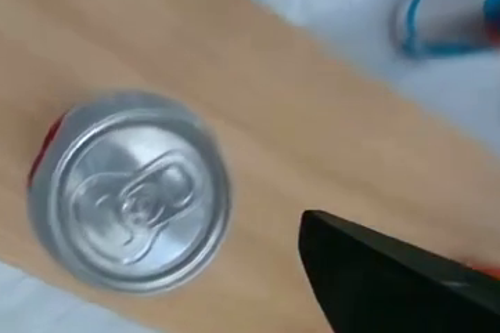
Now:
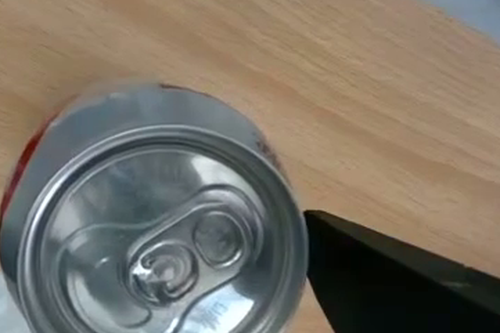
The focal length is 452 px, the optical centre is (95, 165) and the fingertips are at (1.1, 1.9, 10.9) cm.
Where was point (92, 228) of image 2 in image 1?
[96, 176]
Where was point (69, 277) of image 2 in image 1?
[81, 210]
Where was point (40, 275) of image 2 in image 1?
[62, 209]
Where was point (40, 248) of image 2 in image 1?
[63, 189]
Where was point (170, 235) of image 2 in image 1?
[145, 181]
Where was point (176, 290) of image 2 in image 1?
[150, 219]
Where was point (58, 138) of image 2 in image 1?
[75, 120]
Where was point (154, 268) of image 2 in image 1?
[136, 204]
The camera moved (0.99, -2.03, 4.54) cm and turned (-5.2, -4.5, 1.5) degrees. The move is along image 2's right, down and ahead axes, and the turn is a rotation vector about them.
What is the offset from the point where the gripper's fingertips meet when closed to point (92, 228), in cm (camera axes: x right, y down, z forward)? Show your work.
In image 1: (96, 176)
Lens distortion: small
Without the rotation = (96, 176) rotated by (5.2, 4.5, -1.5) degrees = (131, 134)
Shift in y = 134 − 228 = -94 px
Pixels from centre = 134 − 165 = -31 px
Depth = (focal length × move down − pixels from centre × move ahead) ÷ shift = (452 × (-2.03) − (-31) × 4.54) ÷ (-94) = (-917.56 − (-140.74)) ÷ (-94) = -776.82 ÷ (-94) = 8.3 cm
Right of the camera = (x − centre x) × depth ÷ focal length = (92 − 95) × 8.3 ÷ 452 = -0.1 cm
Down from the camera = (y − centre y) × depth ÷ focal length = (228 − 165) × 8.3 ÷ 452 = 1.2 cm
From the fingertips = (right, down, depth) − fingertips = (-0.1, 1.2, 8.3) − (1.1, 1.9, 10.9) = (-1.2, -0.7, -2.6) cm
Between the fingers? maybe
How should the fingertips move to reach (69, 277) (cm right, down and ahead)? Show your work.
In image 1: (81, 210)
Lens distortion: small
Without the rotation = (81, 210) rotated by (5.2, 4.5, -1.5) degrees = (117, 169)
Shift in y = 169 − 277 = -108 px
Pixels from centre = 169 − 165 = 4 px
Depth = (focal length × move down − pixels from centre × move ahead) ÷ shift = (452 × (-2.03) − 4 × 4.54) ÷ (-108) = (-917.56 − 18.16) ÷ (-108) = -935.72 ÷ (-108) = 8.7 cm
Right of the camera = (x − centre x) × depth ÷ focal length = (69 − 95) × 8.7 ÷ 452 = -0.5 cm
Down from the camera = (y − centre y) × depth ÷ focal length = (277 − 165) × 8.7 ÷ 452 = 2.2 cm
From the fingertips = (right, down, depth) − fingertips = (-0.5, 2.2, 8.7) − (1.1, 1.9, 10.9) = (-1.6, 0.3, -2.2) cm
Between the fingers? yes
